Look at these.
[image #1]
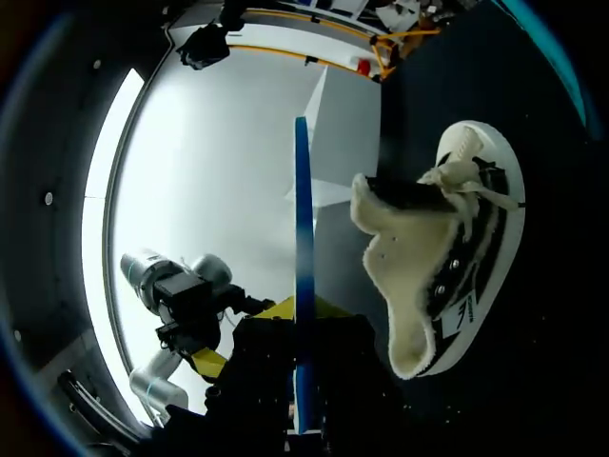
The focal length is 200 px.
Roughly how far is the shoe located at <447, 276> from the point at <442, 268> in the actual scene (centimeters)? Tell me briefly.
Roughly 0.9 cm.
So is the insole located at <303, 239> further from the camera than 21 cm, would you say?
Nope.
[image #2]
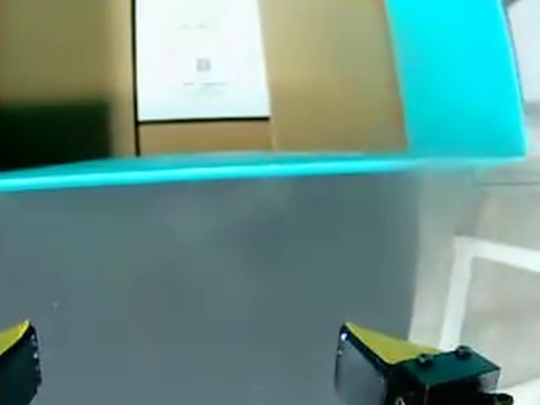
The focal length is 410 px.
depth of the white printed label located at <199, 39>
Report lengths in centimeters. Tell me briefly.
It's about 33.5 cm away.
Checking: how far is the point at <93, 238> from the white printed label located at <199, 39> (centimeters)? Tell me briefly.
I'd say 19.8 cm.
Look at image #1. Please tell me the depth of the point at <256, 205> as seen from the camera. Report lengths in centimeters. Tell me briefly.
The point at <256, 205> sits about 152.7 cm away.
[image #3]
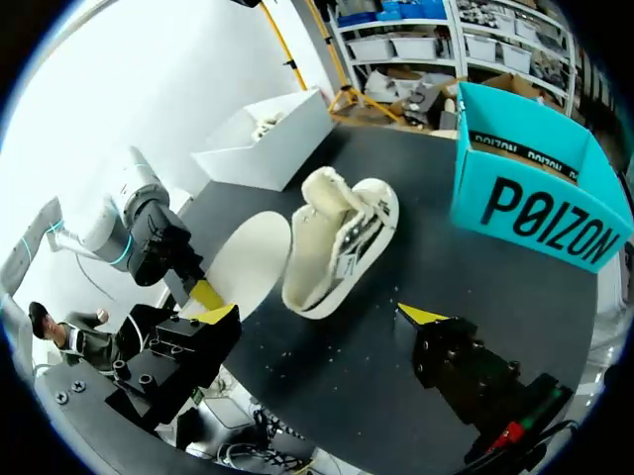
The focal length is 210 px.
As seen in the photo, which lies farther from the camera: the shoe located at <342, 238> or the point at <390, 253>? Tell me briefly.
The point at <390, 253> is deeper.
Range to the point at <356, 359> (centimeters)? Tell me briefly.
It's roughly 25.0 cm from the lens.
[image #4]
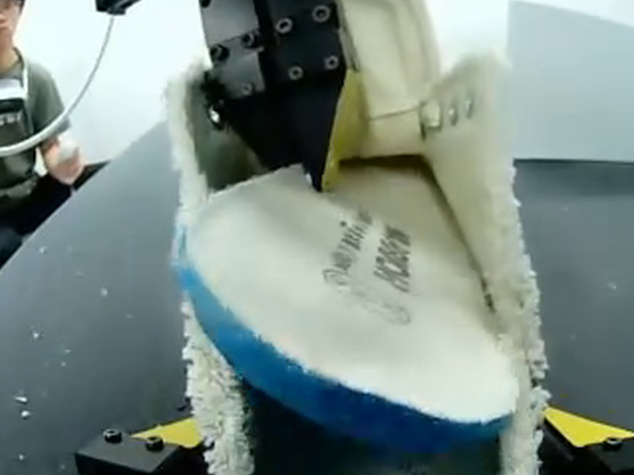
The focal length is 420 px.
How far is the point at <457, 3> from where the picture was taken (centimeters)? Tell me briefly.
The camera is 131.3 cm from the point at <457, 3>.
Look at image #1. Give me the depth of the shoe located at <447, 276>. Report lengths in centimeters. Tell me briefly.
Around 10.0 cm.
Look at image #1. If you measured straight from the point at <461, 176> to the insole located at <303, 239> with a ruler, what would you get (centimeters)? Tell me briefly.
Best guess: 11.2 cm.
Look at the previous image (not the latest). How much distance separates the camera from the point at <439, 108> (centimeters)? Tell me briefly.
The point at <439, 108> sits about 127.0 cm away.
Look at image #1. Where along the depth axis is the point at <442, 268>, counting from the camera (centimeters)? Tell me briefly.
I'd say 9.9 cm.
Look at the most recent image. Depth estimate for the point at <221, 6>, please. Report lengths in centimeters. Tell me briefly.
The depth is 12.6 cm.
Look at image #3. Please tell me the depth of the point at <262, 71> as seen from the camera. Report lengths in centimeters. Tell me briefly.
Its depth is about 143.6 cm.
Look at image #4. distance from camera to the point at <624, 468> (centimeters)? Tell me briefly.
5.4 cm from the camera.
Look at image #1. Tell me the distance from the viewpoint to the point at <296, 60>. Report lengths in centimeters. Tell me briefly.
I'd say 153.3 cm.
